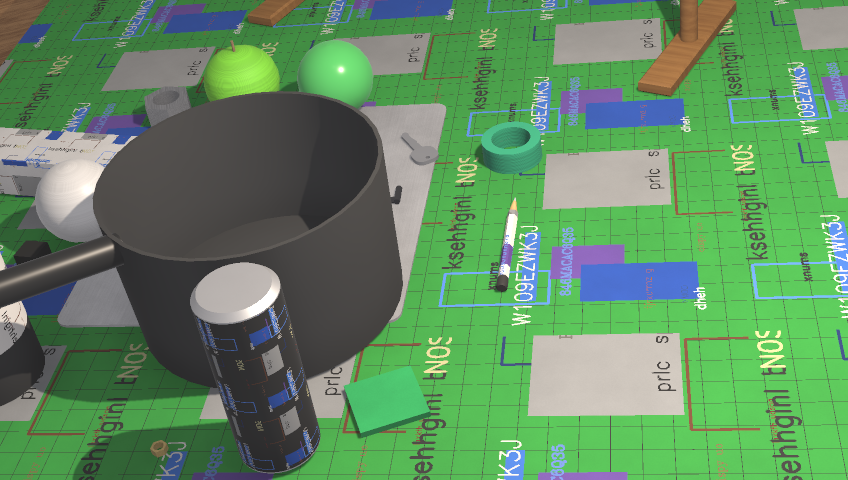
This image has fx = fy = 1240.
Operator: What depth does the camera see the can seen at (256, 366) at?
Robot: 721 millimetres.
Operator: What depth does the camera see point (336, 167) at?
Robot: 943 millimetres.
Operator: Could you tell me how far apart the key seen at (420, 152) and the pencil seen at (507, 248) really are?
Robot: 158 millimetres.
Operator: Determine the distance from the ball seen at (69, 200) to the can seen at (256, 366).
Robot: 315 millimetres.
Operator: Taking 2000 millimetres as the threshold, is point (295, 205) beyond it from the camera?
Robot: No.
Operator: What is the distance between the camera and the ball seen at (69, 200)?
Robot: 960 millimetres.
